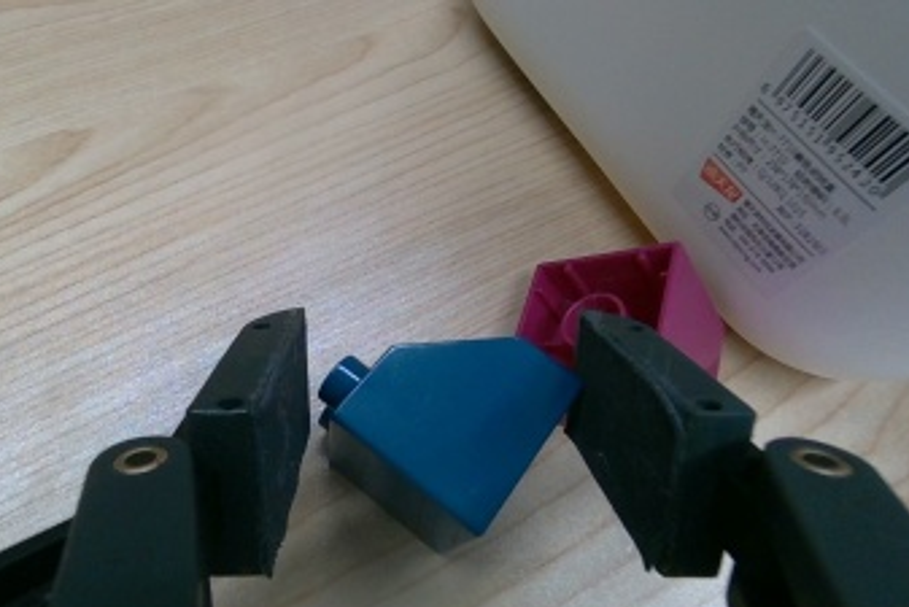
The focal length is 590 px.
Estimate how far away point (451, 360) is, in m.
0.09
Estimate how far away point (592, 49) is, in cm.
13.0
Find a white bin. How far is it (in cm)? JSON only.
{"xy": [672, 122], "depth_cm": 11.8}
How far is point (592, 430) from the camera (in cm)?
9.1
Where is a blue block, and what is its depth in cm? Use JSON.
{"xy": [446, 432], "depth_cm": 8.3}
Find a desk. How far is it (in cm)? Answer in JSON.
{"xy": [79, 149], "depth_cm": 14.4}
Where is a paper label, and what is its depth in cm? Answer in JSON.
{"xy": [834, 149], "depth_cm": 9.2}
